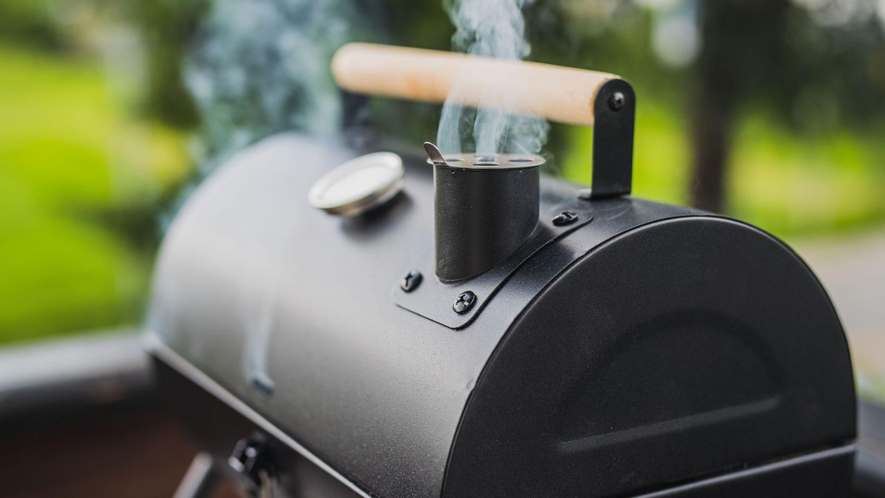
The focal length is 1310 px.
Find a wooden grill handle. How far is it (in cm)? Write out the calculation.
Position in the image: (470, 81)
Endpoints: (332, 62), (619, 78)
Span in the image = √((619 − 332)² + (78 − 62)²) = 287 px
True span ≈ 13.5 cm
Depth = focal length × true span / span in the image = 1310 × 13.5 / 287 = 61.6 cm
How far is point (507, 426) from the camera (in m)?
0.510
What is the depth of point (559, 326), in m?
0.519
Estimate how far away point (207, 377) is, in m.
0.706
